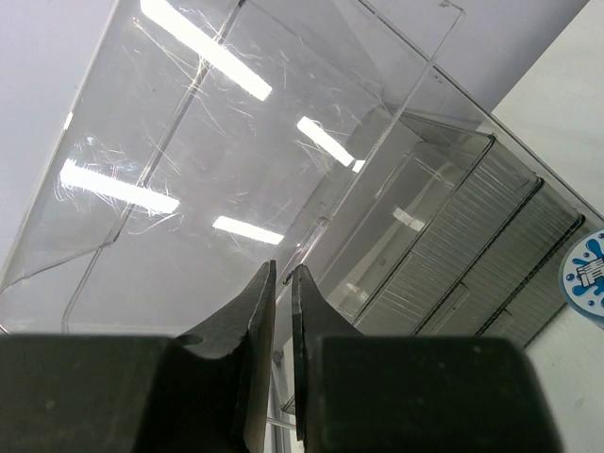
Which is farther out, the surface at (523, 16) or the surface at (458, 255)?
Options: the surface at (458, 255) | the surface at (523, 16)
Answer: the surface at (523, 16)
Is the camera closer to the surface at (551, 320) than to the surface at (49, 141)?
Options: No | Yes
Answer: Yes
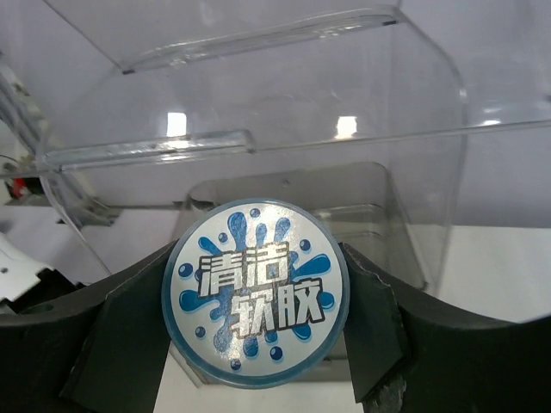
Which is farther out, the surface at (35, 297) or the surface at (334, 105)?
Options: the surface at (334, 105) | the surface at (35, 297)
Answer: the surface at (334, 105)
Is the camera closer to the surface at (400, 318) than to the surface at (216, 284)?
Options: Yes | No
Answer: Yes
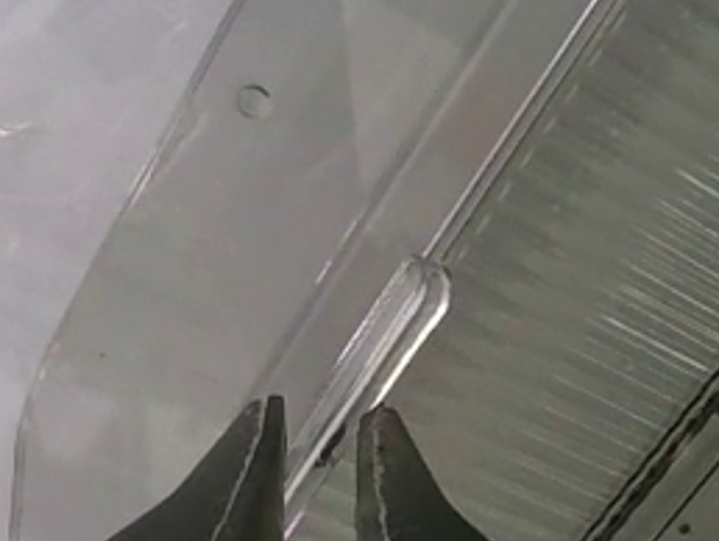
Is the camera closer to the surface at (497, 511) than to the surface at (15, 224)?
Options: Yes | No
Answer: Yes
